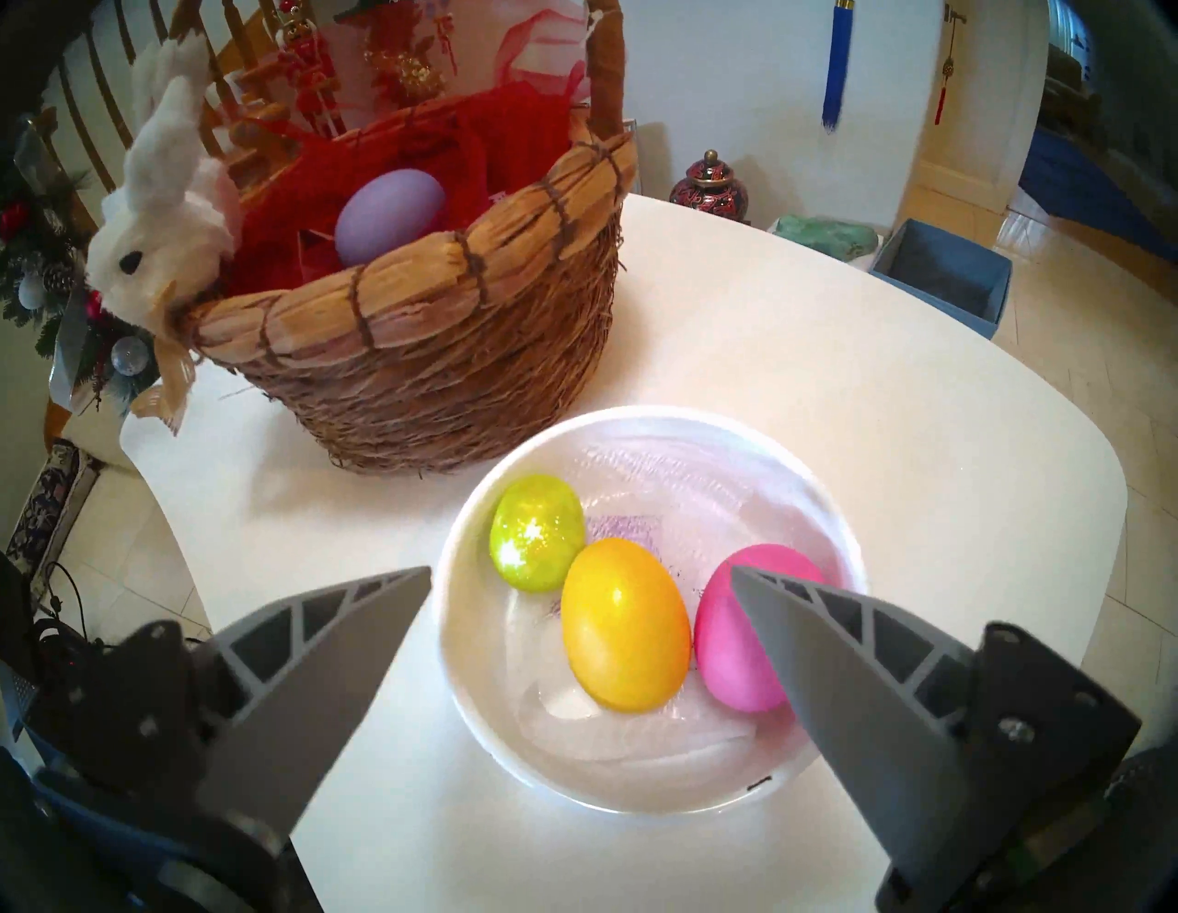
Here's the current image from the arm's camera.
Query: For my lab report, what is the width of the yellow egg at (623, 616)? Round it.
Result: 4 centimeters or so.
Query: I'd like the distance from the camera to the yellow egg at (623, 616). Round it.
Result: 13 centimeters, roughly.
